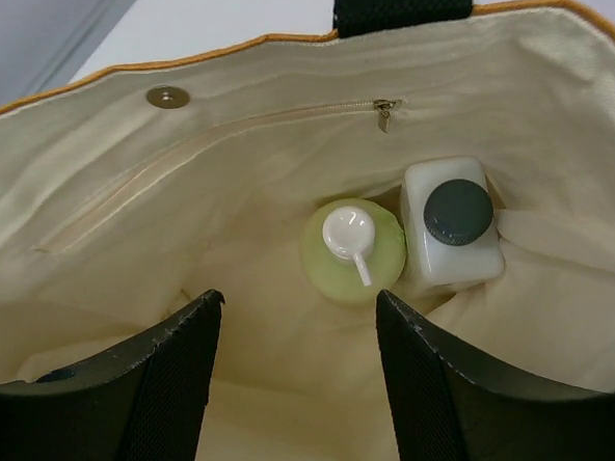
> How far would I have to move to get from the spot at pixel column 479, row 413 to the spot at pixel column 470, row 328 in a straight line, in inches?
9.3 in.
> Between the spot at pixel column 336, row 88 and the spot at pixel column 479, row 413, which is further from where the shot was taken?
The spot at pixel column 336, row 88.
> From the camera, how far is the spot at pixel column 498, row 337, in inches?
9.2 in.
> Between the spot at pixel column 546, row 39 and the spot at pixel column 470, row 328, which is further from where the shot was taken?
The spot at pixel column 470, row 328.
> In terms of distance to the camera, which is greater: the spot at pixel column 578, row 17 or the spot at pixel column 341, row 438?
The spot at pixel column 341, row 438.
